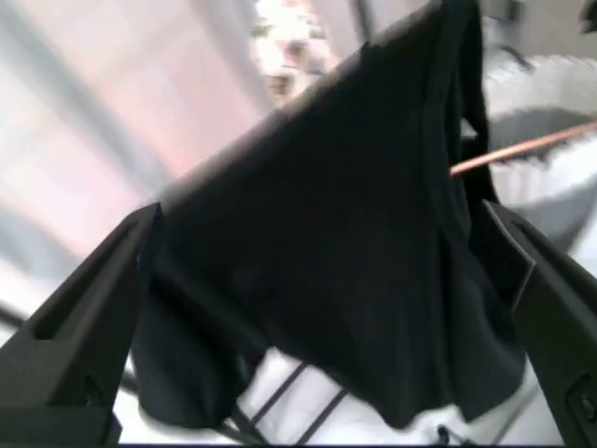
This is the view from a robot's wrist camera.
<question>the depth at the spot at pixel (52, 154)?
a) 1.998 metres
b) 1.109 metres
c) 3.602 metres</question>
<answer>b</answer>
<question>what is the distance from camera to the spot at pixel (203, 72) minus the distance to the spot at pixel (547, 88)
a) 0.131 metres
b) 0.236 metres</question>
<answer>b</answer>
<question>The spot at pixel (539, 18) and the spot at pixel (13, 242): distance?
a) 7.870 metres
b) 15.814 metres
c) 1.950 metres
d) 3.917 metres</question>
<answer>c</answer>
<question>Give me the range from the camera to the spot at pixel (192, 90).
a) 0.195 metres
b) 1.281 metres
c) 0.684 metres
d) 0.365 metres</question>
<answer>b</answer>
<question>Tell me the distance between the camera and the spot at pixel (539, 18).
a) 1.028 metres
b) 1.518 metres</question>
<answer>b</answer>
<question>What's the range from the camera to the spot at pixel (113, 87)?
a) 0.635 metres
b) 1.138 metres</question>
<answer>b</answer>
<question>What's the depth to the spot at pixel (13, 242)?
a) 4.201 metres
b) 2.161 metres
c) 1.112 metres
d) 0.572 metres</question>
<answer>c</answer>
